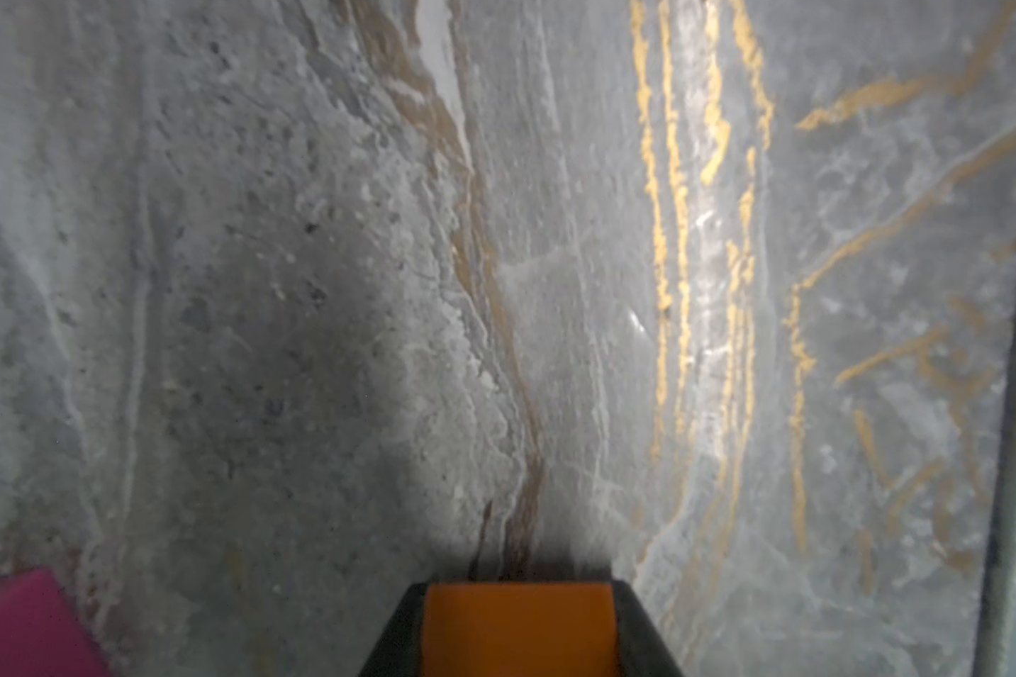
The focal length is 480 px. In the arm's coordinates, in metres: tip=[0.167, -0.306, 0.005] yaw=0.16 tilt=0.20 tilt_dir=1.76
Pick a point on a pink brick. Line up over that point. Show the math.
Pink brick: at (1, 629)
Spot straight below the gripper: (523, 611)
Gap right in the image ~ -0.088 m
Gap up in the image ~ 0.009 m (measured in the arm's xy plane; from this camera angle, the point appears below the landing spot)
Image right, in the arm's axes = (cos(yaw), sin(yaw)) = (cos(0.16), sin(0.16)) = (0.987, 0.159)
Image up, in the arm's axes = (-sin(yaw), cos(yaw)) = (-0.159, 0.987)
Move = gap right * image right + gap up * image up = -0.088 * (0.987, 0.159) + 0.009 * (-0.159, 0.987) = (-0.088, -0.005) m
New position = tip + move = (0.167, -0.306) + (-0.088, -0.005) = (0.079, -0.311) m
Length of the move = sqrt((-0.088)**2 + (-0.005)**2) = 0.088 m
Lined up already (within 0.02 m)? 0.088 >= 0.02, so no
